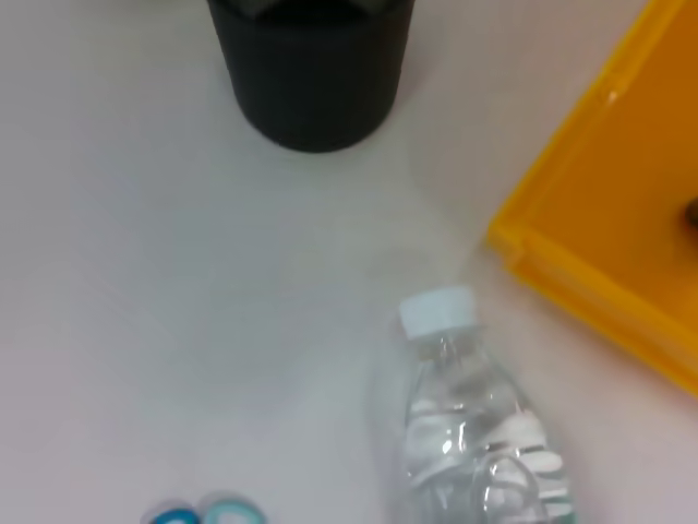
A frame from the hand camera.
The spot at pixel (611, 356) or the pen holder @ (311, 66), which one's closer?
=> Closer: the pen holder @ (311, 66)
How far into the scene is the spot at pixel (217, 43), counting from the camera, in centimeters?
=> Roughly 32.5 cm from the viewpoint.
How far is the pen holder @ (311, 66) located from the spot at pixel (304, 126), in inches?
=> Roughly 2.0 in.
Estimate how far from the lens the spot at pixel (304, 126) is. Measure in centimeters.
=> Depth: 28.1 cm.
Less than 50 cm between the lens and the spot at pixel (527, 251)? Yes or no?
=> Yes.
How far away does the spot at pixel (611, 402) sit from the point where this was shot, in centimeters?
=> 29.2 cm.
